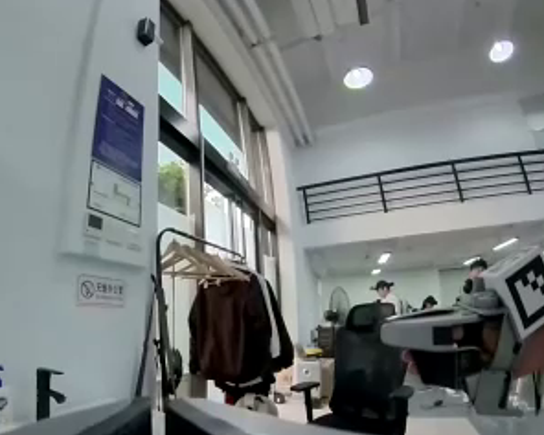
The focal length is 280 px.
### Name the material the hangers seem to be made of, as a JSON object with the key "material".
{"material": "wood"}

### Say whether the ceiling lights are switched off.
No, they're on.

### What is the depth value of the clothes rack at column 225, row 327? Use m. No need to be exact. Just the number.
1.7

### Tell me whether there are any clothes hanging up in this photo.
Yes, there are.

